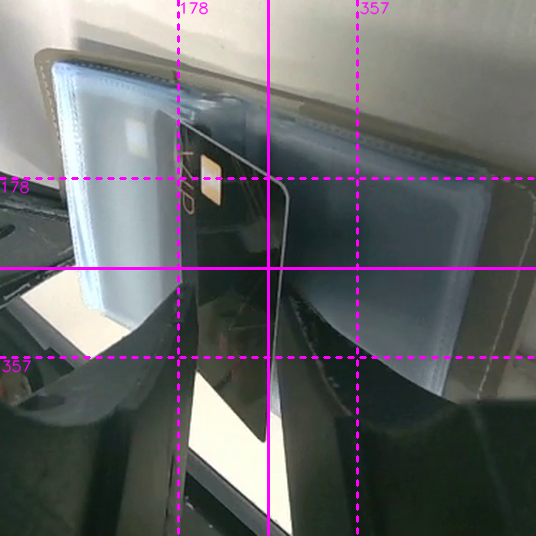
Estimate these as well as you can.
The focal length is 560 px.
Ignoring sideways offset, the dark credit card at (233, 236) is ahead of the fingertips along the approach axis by 10 mm.
